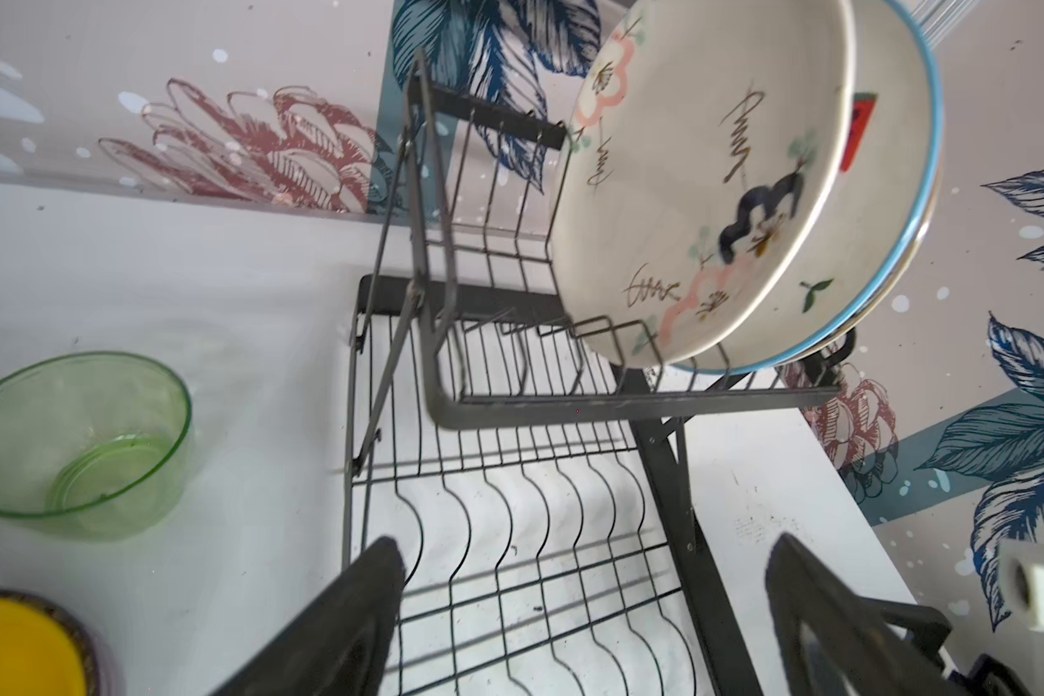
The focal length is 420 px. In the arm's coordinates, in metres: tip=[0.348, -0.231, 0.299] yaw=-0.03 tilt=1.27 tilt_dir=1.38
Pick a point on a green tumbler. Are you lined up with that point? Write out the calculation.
Green tumbler: at (80, 440)
Going straight down, the gripper lands at: (376, 686)
Error right in the image ≈ -0.211 m
Error up in the image ≈ 0.104 m
Image right, in the arm's axes = (cos(yaw), sin(yaw)) = (cos(-0.03), sin(-0.03)) = (1.000, -0.030)
Image up, in the arm's axes = (-sin(yaw), cos(yaw)) = (0.030, 1.000)
Move = error right * image right + error up * image up = -0.211 * (1.000, -0.030) + 0.104 * (0.030, 1.000) = (-0.208, 0.110) m
Goal = tip + move = (0.348, -0.231) + (-0.208, 0.110) = (0.140, -0.121) m
Distance to move = sqrt((-0.208)^2 + 0.110^2) = 0.235 m
Lined up (within 0.02 m)? 0.235 >= 0.02, so no
